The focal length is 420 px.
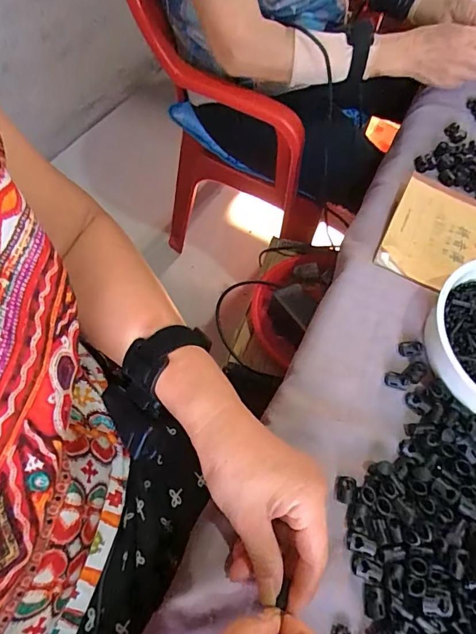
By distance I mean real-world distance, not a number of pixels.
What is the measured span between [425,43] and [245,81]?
25.1 cm

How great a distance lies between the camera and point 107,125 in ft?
4.337

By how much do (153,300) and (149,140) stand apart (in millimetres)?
1156

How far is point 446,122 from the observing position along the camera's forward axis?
573mm

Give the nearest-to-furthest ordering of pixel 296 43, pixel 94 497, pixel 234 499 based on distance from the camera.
pixel 234 499
pixel 94 497
pixel 296 43

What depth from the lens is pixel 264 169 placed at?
761 millimetres

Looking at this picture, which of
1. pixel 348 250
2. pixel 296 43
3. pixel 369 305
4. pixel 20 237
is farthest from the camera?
pixel 296 43

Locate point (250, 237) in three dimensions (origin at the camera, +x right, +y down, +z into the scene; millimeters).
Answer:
(33, -213, 1128)

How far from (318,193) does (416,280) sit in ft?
1.141

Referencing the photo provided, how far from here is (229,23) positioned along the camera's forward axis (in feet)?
1.714

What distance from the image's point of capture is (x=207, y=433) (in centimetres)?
28.2

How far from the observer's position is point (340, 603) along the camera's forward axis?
0.299 m

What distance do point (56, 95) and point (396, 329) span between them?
1251mm

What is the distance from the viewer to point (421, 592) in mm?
290

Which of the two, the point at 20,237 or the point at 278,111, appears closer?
the point at 20,237

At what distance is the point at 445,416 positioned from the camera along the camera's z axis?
35.7cm

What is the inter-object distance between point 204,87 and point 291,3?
0.165 metres

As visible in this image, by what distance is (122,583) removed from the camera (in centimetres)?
38.5

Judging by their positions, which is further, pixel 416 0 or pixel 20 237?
pixel 416 0

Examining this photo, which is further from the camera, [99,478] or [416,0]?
[416,0]

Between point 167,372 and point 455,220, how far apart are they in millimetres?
373

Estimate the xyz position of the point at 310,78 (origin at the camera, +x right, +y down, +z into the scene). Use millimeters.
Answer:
(100, -327, 578)

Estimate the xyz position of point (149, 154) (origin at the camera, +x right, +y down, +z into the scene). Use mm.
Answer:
(-281, -516, 1337)
